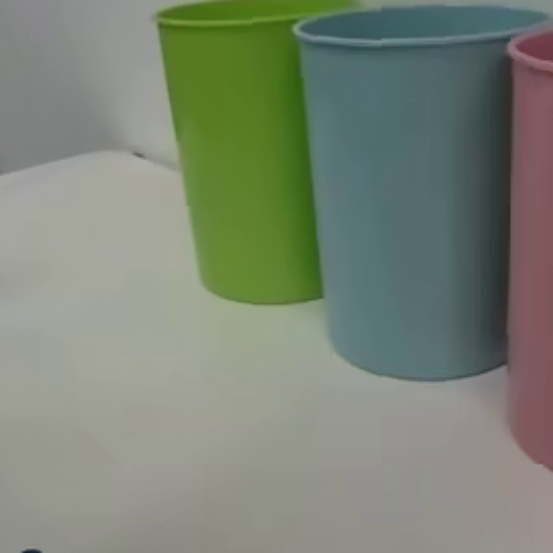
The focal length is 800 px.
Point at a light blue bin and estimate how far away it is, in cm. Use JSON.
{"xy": [410, 140], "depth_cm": 45.7}
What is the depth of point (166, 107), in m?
0.98
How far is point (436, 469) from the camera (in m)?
0.46
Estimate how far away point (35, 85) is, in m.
1.26
